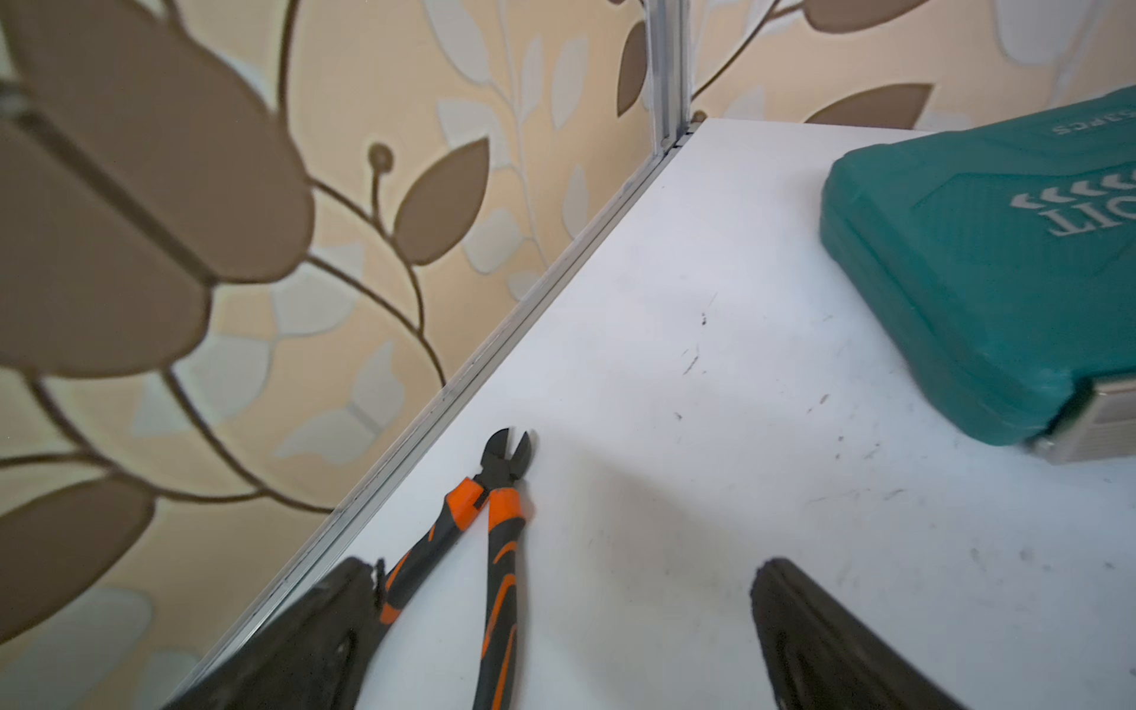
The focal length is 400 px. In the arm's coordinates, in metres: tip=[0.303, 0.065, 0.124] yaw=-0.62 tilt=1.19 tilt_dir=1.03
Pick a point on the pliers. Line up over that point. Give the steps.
Pliers: pixel (491, 489)
Spot straight below the gripper: (616, 646)
Gap right in the image ≈ -0.066 m
Gap up in the image ≈ 0.071 m
Image right, in the arm's axes = (cos(yaw), sin(yaw)) = (cos(-0.62), sin(-0.62)) = (0.814, -0.581)
Image up, in the arm's axes = (-sin(yaw), cos(yaw)) = (0.581, 0.814)
Move = gap right × image right + gap up × image up = -0.066 × (0.814, -0.581) + 0.071 × (0.581, 0.814) = (-0.012, 0.096) m
Target = tip + move = (0.303, 0.065) + (-0.012, 0.096) = (0.291, 0.161) m
Length of the move = √((-0.012)² + 0.096²) = 0.097 m
Lined up to begin with (within 0.02 m)? 0.097 ≥ 0.02, so no
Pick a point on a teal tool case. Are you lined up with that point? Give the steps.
Teal tool case: pixel (980, 225)
Spot straight below the gripper: (616, 646)
Gap right in the image ≈ 0.214 m
Gap up in the image ≈ 0.161 m
Image right, in the arm's axes = (cos(yaw), sin(yaw)) = (cos(-0.62), sin(-0.62)) = (0.814, -0.581)
Image up, in the arm's axes = (-sin(yaw), cos(yaw)) = (0.581, 0.814)
Move = gap right × image right + gap up × image up = 0.214 × (0.814, -0.581) + 0.161 × (0.581, 0.814) = (0.268, 0.007) m
Target = tip + move = (0.303, 0.065) + (0.268, 0.007) = (0.571, 0.072) m
Length of the move = √(0.268² + 0.007²) = 0.268 m
Lined up (within 0.02 m)? 0.268 ≥ 0.02, so no
